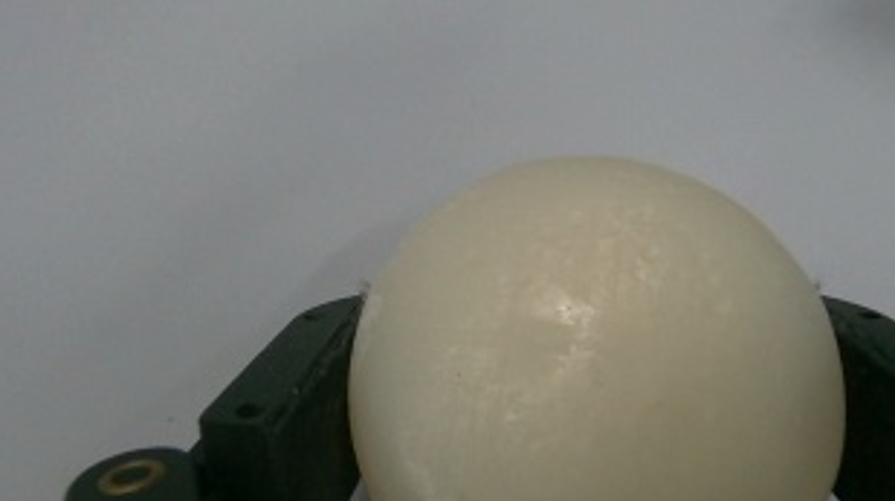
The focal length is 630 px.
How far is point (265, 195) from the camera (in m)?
0.12
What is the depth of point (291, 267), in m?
0.12
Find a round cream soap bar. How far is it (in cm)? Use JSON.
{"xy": [598, 392], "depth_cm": 6.6}
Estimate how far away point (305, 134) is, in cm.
13.1
